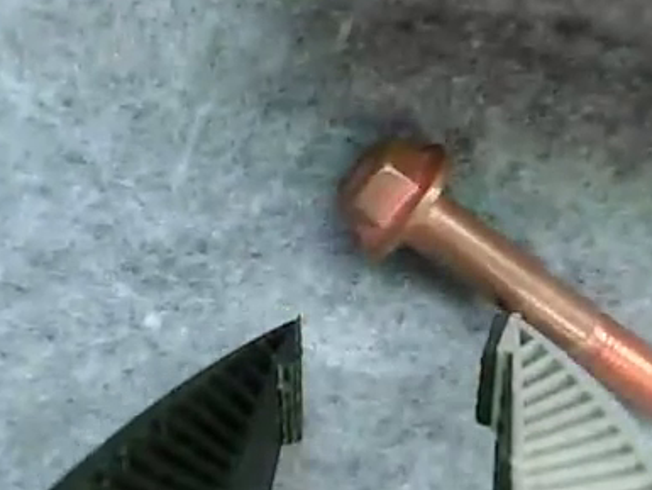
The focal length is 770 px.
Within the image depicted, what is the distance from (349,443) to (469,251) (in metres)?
0.04

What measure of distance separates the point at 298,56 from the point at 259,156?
0.02m

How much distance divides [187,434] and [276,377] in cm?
1.8

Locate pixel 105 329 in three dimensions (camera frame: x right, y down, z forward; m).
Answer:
(-0.034, 0.013, 0.121)

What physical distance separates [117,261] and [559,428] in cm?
6.8

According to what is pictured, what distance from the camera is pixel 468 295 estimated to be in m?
0.12

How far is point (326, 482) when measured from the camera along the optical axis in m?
0.13

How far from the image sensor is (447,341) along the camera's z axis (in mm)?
124

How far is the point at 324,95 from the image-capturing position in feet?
0.37

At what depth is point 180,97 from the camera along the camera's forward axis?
112 millimetres

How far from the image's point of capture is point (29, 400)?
0.12 metres

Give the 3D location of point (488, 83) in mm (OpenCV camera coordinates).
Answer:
(24, -24, 113)

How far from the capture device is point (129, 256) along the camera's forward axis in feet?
0.39

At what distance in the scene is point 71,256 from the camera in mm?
118

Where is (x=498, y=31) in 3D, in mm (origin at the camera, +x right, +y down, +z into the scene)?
(25, -31, 111)

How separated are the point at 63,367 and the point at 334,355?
4.3cm

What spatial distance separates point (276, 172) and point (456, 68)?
31 mm

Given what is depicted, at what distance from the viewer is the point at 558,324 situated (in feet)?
0.39
